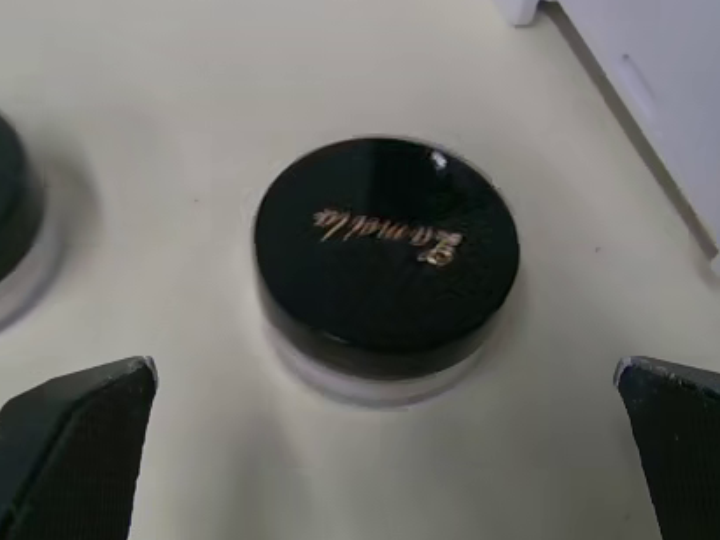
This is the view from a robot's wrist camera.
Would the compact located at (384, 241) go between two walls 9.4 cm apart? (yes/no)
yes

